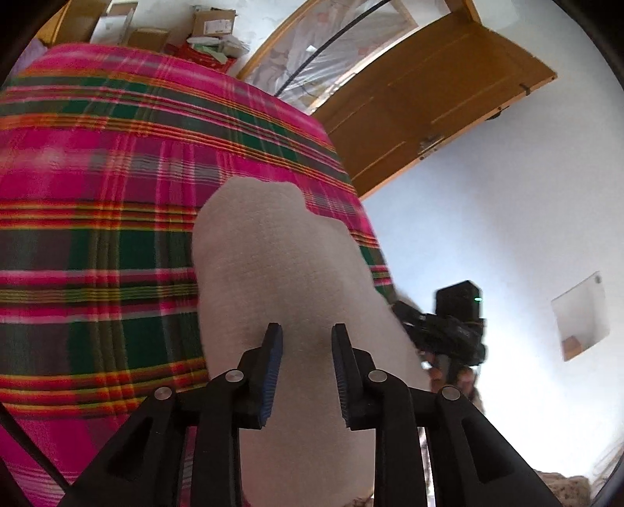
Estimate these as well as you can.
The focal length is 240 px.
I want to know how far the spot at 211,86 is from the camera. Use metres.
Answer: 0.326 m
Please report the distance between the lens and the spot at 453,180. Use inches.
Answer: 47.8 in
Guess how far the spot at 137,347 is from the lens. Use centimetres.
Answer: 13.5 cm
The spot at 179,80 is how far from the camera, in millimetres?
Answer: 273 mm
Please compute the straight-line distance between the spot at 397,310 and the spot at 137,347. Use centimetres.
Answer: 25.9 cm
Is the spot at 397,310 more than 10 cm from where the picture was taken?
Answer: yes
